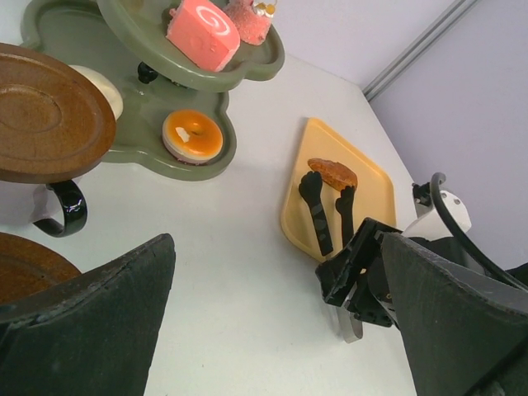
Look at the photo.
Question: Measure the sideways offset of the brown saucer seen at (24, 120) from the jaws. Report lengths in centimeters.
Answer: Left by 16.4 centimeters

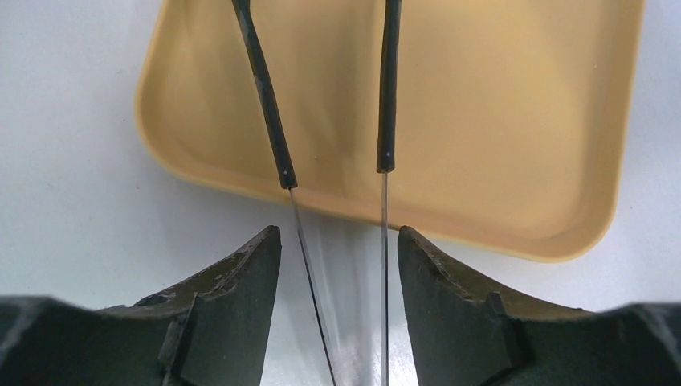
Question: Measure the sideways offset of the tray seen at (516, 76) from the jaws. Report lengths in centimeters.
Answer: Right by 9.1 centimeters

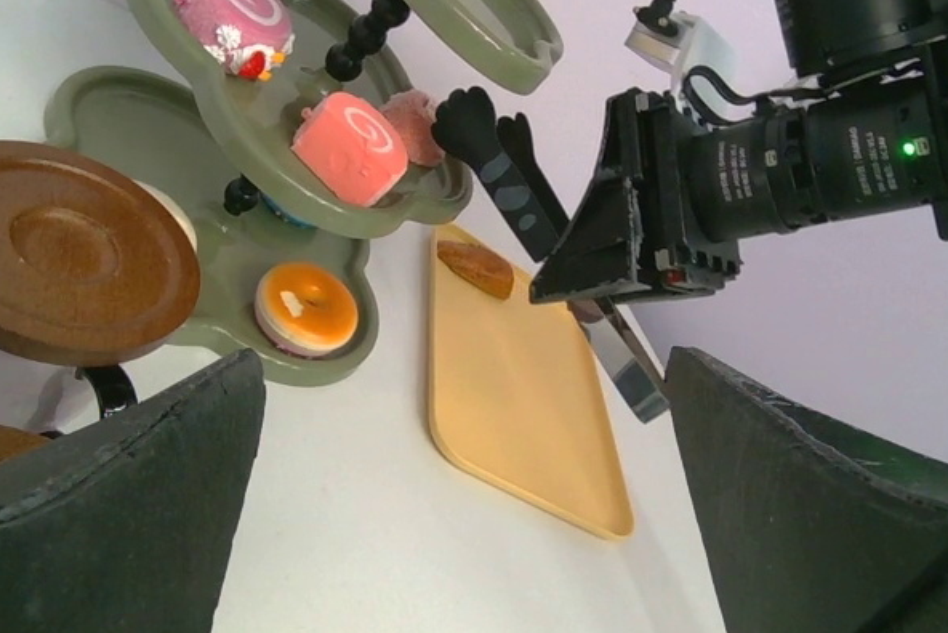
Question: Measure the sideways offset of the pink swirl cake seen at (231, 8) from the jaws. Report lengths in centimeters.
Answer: Left by 12.2 centimeters

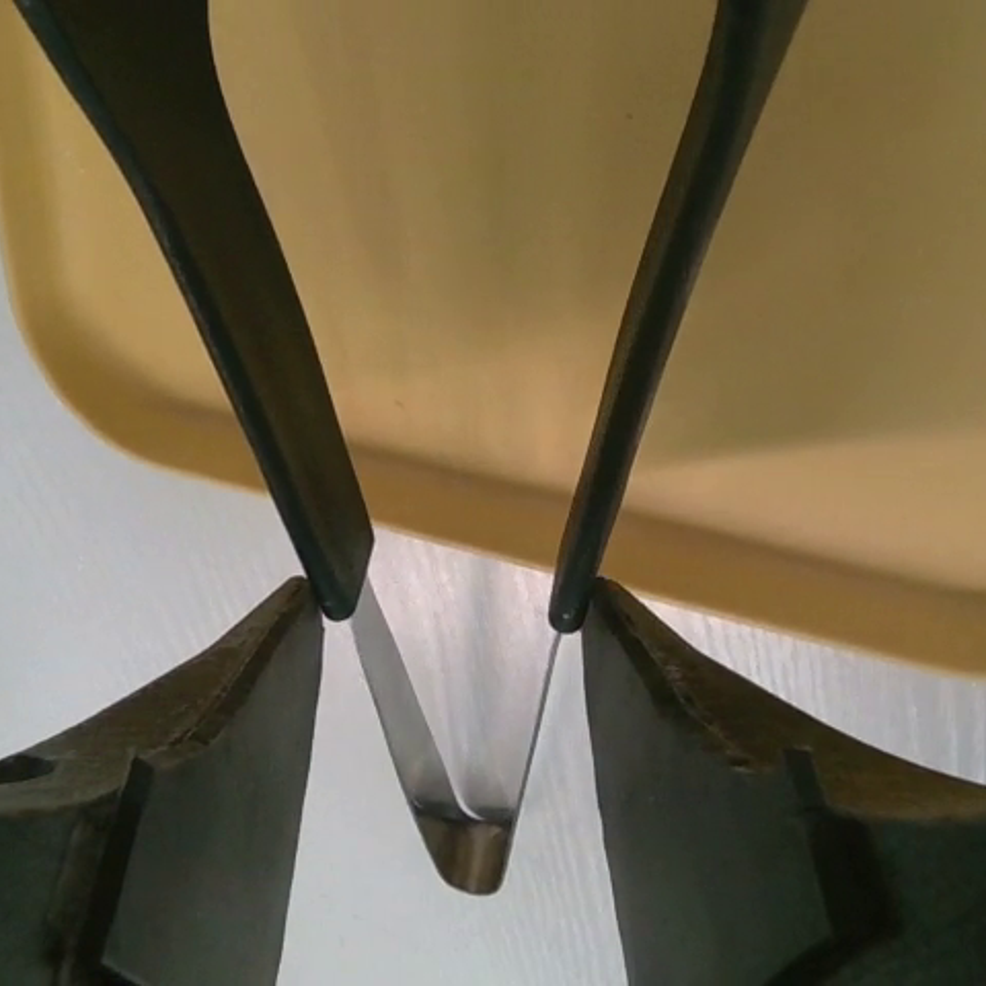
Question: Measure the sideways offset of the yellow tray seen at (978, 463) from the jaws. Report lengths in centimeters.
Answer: Right by 8.6 centimeters

